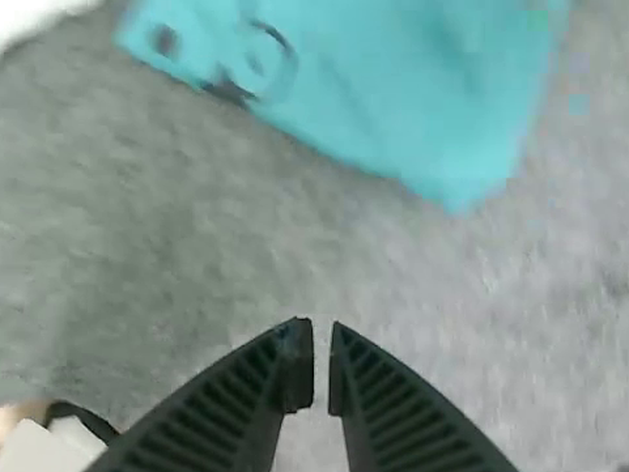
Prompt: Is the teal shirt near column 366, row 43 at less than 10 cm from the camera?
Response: no

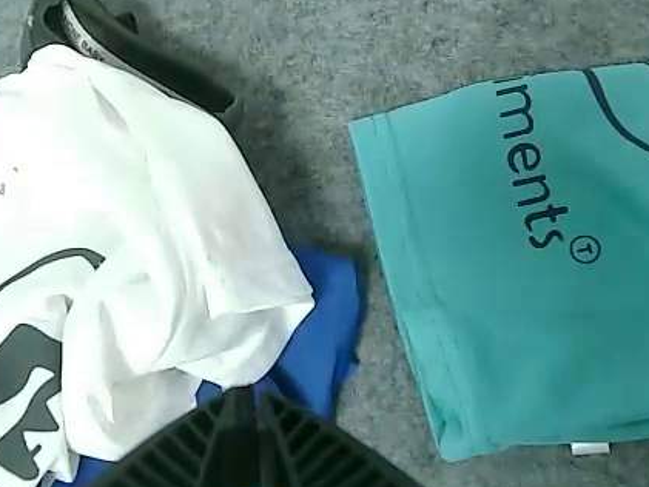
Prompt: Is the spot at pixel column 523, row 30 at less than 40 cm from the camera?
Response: yes

